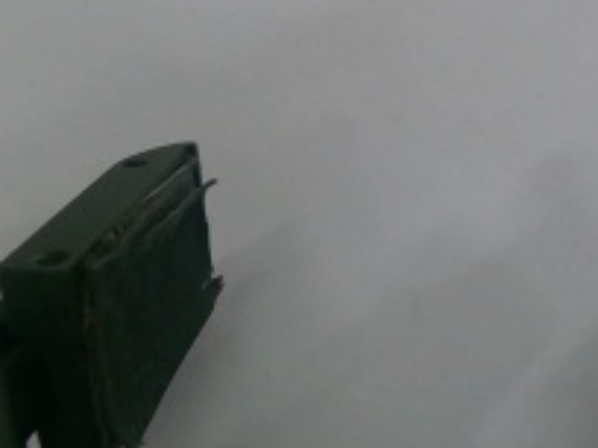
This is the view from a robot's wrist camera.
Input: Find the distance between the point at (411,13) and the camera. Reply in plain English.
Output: The camera is 14.8 centimetres from the point at (411,13).
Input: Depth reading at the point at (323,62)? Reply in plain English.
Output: Roughly 14.1 centimetres from the viewpoint.
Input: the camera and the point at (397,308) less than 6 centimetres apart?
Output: no
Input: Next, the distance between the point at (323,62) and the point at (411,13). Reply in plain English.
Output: Looks like 2.7 centimetres.
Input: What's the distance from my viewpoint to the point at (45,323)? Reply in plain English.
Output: Around 7.3 centimetres.
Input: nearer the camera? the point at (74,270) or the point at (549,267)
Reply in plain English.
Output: That's the point at (74,270).
